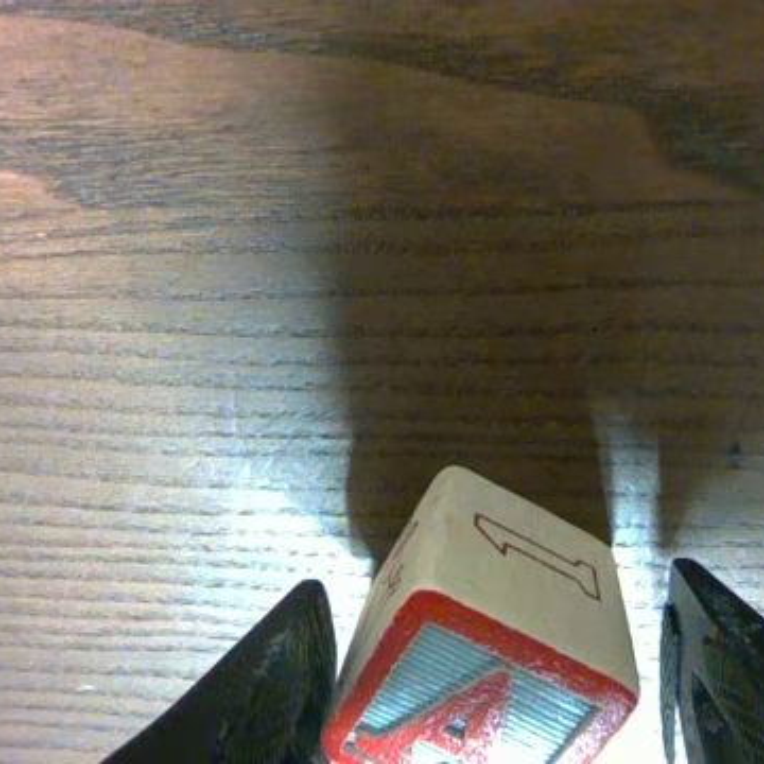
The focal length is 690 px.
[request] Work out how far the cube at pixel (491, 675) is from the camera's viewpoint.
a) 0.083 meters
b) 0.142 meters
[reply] a
